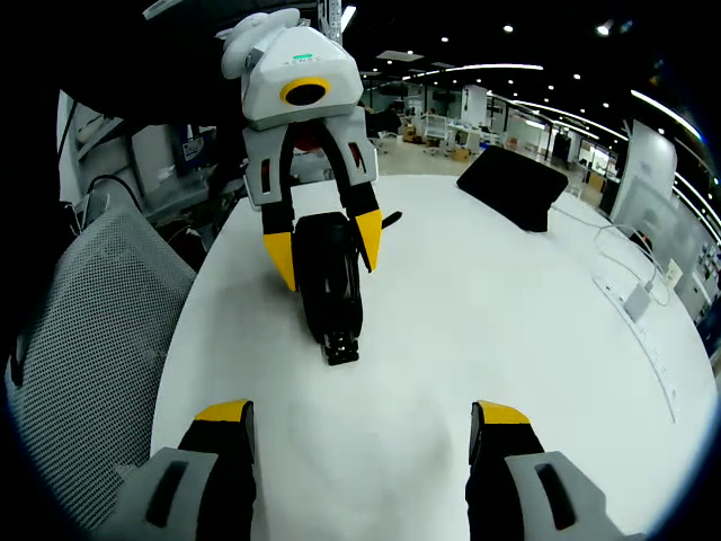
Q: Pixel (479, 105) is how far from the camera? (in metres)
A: 3.452 metres.
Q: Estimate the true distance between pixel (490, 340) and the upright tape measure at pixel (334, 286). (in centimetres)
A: 14.0 centimetres.
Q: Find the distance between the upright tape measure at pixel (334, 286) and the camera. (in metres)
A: 0.163 metres.
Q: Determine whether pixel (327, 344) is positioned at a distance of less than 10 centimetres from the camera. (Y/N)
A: N.
